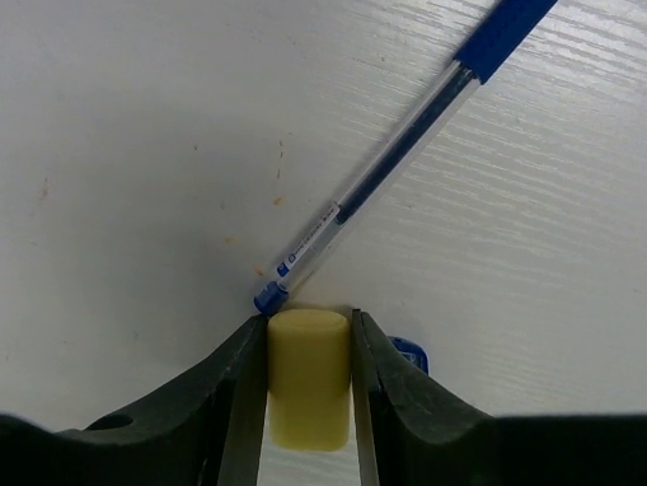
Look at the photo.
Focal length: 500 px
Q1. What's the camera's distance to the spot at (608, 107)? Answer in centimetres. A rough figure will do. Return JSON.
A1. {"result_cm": 13}

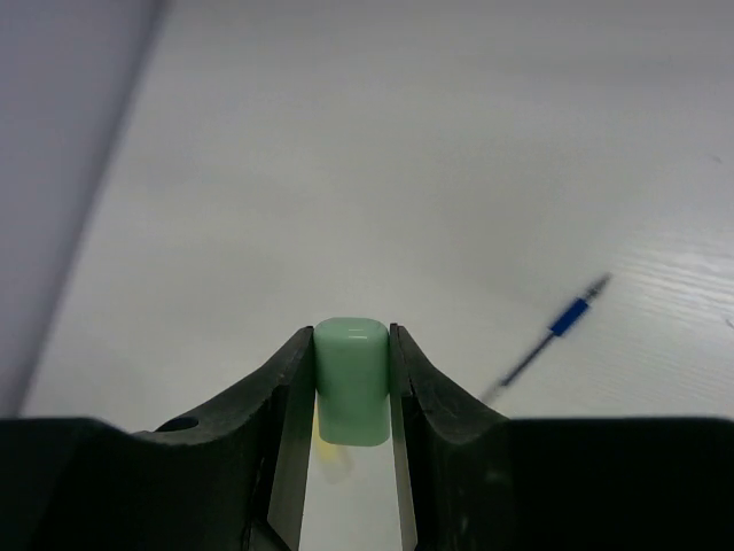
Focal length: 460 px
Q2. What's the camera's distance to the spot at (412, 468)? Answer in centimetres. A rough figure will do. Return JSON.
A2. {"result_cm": 6}

